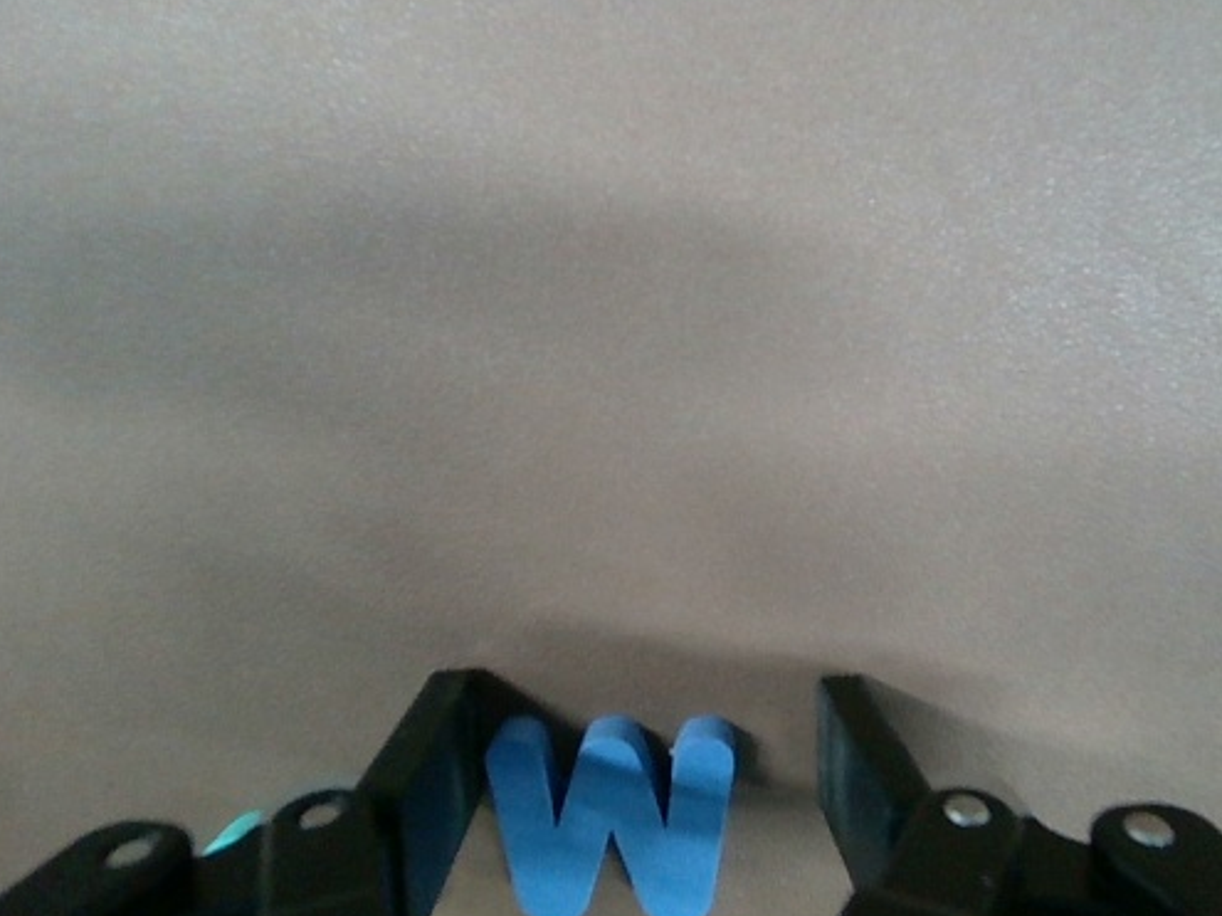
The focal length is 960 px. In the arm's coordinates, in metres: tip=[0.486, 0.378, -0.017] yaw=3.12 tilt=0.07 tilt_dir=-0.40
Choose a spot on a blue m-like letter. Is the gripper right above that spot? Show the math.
Blue m-like letter: pixel (615, 798)
Where the gripper would land: (653, 707)
Offset right in the picture ≈ -0.004 m
Offset up in the picture ≈ -0.006 m
Picture right, in the arm's axes = (cos(yaw), sin(yaw)) = (cos(3.12), sin(3.12)) = (-1.000, 0.022)
Picture up, in the arm's axes = (-sin(yaw), cos(yaw)) = (-0.022, -1.000)
Move = offset right * picture right + offset up * picture up = -0.004 * (-1.000, 0.022) + (-0.006) * (-0.022, -1.000) = (0.004, 0.006) m
Goal = tip + move = (0.486, 0.378) + (0.004, 0.006) = (0.490, 0.384) m
Length of the move = sqrt(0.004^2 + 0.006^2) = 0.007 m
Lined up (within 0.02 m)? 0.007 < 0.02, so yes
